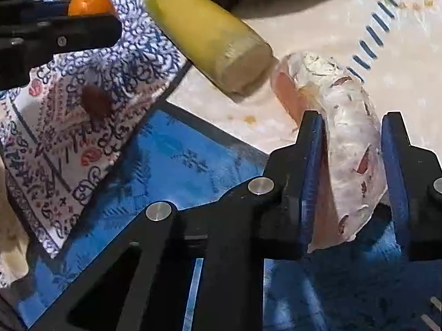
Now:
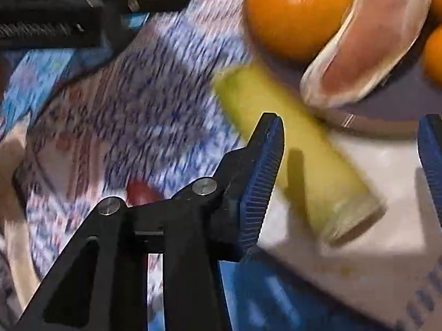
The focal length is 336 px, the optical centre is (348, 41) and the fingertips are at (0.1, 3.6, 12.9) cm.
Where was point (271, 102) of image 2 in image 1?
out of view
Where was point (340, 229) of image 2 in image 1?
[241, 78]
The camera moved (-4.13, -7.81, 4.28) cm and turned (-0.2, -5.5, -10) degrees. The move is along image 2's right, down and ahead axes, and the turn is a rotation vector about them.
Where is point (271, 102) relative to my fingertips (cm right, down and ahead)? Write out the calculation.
Same point in image 1: out of view, so can't triangulate
Estimated depth ≈ 16.5 cm
Right of the camera ≈ -3.9 cm
Down from the camera ≈ 3.1 cm
Offset = (right, down, depth) − fingertips = (-3.9, 3.1, 16.5) − (0.1, 3.6, 12.9) = (-4.0, -0.5, 3.6) cm
Between the fingers? no
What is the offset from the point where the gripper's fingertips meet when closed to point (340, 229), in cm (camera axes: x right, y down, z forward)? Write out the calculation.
Same point in image 1: (241, 78)
Lens distortion: too large to triangulate
Estimated depth ≈ 12.2 cm
Right of the camera ≈ -0.3 cm
Down from the camera ≈ 7.7 cm
Offset = (right, down, depth) − fingertips = (-0.3, 7.7, 12.2) − (0.1, 3.6, 12.9) = (-0.4, 4.1, -0.7) cm
Between the fingers? no
